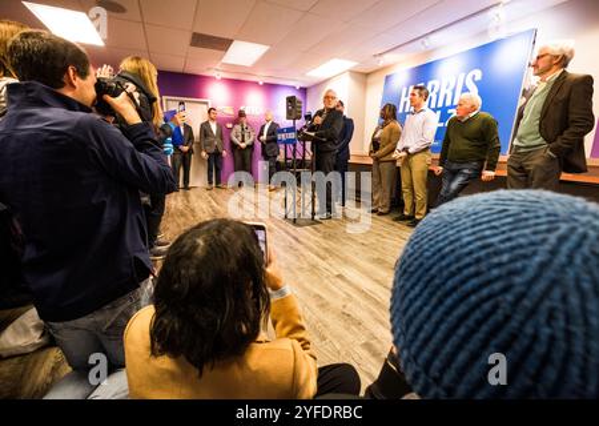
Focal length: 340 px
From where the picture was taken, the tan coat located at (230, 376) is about 0.920 m away.
